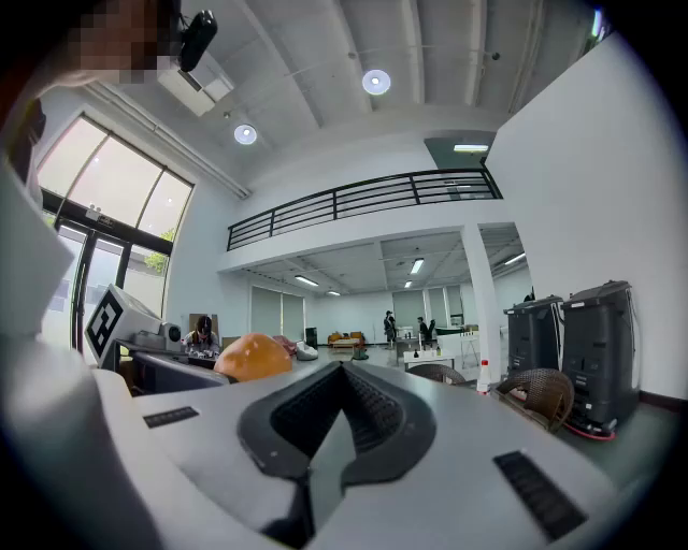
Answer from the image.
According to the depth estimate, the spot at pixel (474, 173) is 233 cm from the camera.
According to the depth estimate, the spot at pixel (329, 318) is 700 cm from the camera.
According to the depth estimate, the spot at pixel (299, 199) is 308 cm from the camera.
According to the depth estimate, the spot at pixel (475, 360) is 315 cm from the camera.
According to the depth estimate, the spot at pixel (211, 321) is 144 cm from the camera.
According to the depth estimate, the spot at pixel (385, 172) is 280 cm from the camera.
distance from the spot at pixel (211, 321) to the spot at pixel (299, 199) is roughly 274 cm
